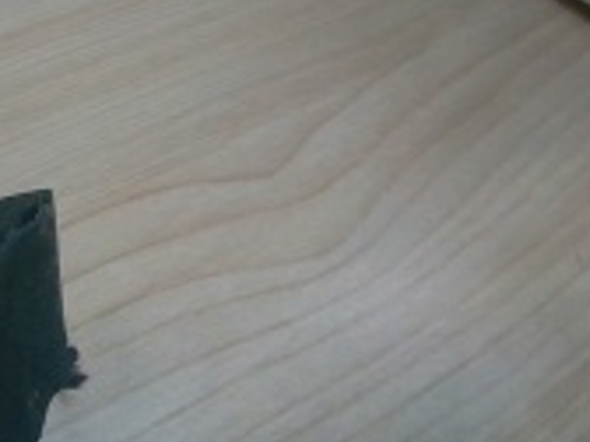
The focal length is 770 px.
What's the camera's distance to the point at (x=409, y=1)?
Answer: 213 millimeters
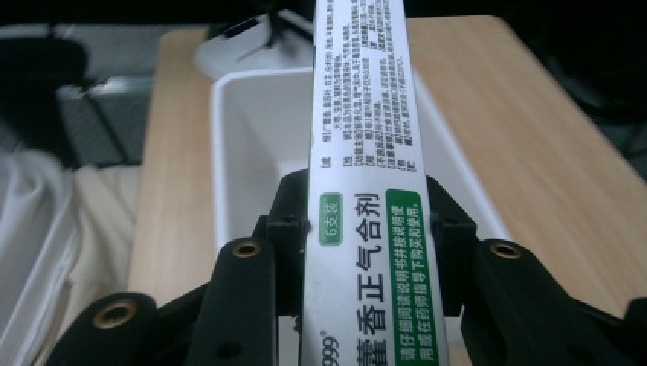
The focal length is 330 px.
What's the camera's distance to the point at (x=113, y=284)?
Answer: 345 millimeters
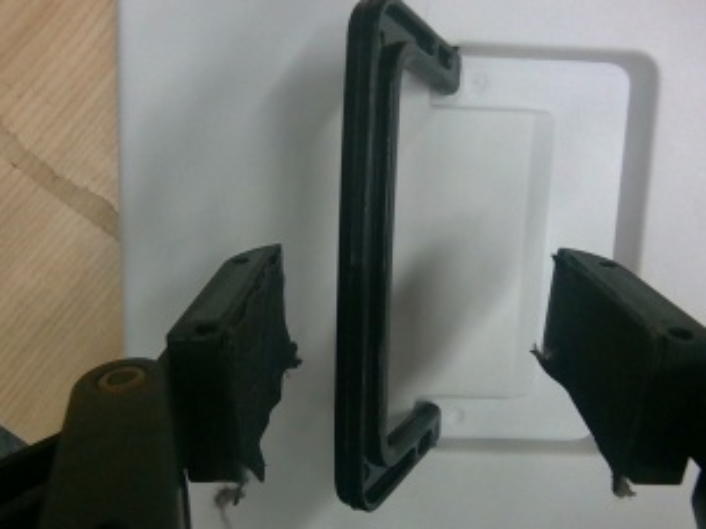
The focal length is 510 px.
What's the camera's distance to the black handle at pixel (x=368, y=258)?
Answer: 98 millimeters
